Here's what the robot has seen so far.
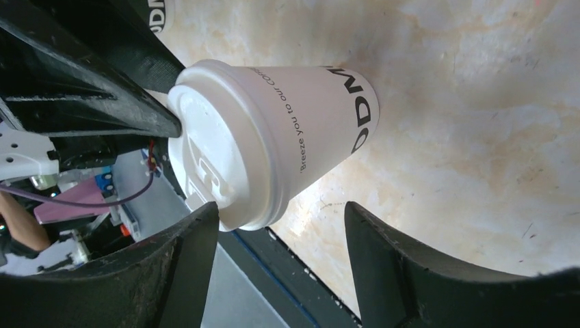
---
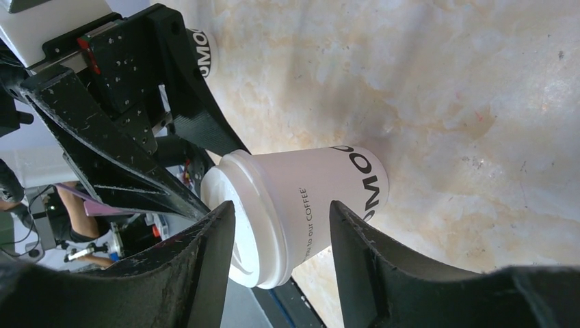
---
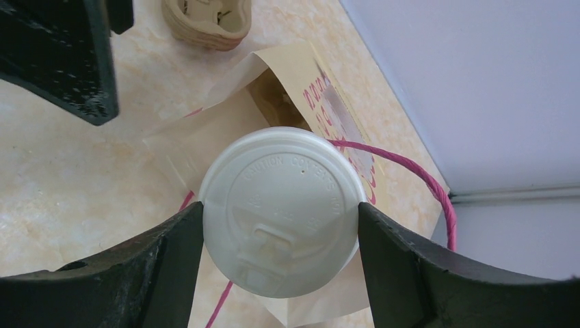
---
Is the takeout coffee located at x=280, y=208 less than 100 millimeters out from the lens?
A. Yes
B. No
B
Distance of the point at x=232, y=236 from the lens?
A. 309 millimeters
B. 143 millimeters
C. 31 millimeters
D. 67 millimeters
B
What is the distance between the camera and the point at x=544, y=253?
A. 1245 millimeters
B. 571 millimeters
B
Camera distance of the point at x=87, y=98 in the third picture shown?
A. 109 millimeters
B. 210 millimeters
A
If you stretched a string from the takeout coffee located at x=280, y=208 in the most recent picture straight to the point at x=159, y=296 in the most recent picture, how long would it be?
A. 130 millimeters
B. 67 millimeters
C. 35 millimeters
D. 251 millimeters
B
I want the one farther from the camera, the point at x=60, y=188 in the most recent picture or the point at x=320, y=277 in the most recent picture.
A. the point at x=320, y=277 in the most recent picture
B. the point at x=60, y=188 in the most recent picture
B
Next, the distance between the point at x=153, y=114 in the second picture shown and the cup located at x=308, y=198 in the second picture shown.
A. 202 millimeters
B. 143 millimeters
B
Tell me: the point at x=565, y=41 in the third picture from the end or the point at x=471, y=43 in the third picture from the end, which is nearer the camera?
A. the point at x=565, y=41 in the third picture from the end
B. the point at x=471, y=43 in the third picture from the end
A
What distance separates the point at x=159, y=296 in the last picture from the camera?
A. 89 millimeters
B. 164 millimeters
A
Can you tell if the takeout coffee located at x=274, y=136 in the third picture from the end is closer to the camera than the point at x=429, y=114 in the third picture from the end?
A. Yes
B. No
A
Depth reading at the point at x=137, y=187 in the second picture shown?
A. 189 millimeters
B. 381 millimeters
A
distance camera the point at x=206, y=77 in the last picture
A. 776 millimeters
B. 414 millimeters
B
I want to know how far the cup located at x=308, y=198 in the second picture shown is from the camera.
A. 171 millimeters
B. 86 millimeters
A
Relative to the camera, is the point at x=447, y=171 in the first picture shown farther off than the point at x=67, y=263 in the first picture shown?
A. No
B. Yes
A
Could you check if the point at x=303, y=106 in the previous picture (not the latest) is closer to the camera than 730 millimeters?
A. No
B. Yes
B
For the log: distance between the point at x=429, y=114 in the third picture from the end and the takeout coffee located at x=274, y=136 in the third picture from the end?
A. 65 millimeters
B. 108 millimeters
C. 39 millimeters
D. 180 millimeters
B
